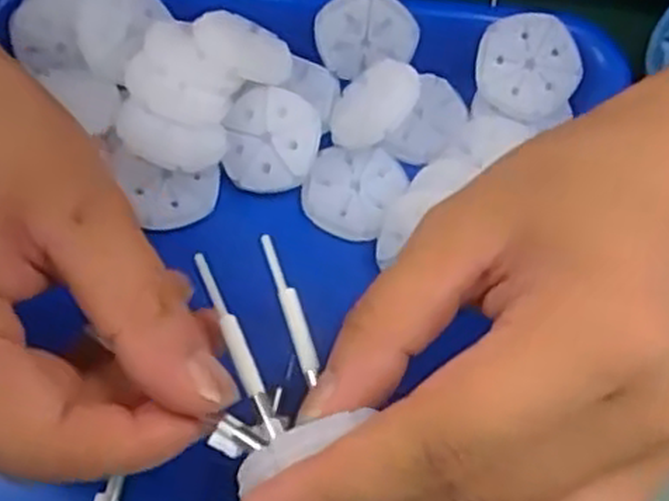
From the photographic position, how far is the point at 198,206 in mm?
305

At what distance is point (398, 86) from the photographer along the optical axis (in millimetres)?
302

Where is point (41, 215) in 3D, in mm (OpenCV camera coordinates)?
(-71, -9, 206)

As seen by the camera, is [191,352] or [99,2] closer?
[191,352]

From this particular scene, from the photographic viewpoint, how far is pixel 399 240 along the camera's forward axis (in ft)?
0.956

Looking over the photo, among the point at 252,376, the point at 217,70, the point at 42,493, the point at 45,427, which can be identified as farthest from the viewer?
the point at 217,70

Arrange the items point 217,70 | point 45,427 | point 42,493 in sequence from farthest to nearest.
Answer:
point 217,70
point 42,493
point 45,427

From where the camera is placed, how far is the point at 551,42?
30.8cm

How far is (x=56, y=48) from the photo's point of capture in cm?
31.7

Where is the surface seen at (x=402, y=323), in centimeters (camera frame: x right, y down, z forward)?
(1.7, 1.8, 20.3)

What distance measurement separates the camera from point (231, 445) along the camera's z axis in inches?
8.05

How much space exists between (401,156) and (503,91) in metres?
0.045

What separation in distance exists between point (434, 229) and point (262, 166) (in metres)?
0.111

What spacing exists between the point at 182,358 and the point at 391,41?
16.5cm

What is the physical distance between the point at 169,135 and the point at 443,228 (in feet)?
0.396

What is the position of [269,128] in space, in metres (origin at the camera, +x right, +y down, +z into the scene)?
(-0.024, -0.044, 0.305)

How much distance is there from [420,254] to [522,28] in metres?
0.139

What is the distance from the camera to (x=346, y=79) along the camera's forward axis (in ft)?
1.071

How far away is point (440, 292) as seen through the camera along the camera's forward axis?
0.667 feet

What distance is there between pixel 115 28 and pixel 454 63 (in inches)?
5.04

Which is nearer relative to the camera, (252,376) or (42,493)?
(252,376)

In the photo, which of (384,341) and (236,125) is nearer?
(384,341)

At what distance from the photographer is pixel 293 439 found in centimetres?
18.9
